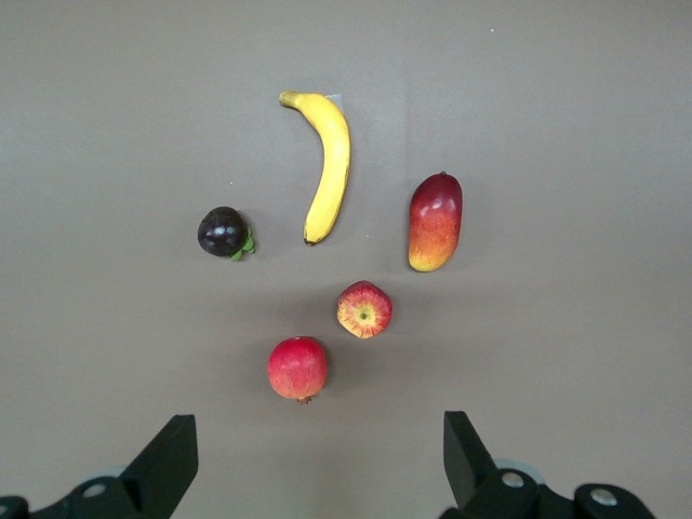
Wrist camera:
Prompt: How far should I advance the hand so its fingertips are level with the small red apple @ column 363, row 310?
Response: Around 343 millimeters.

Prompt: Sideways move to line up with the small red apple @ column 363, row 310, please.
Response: 27 millimeters right.

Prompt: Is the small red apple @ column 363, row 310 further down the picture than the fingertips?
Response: No.

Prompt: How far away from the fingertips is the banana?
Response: Around 411 millimeters.

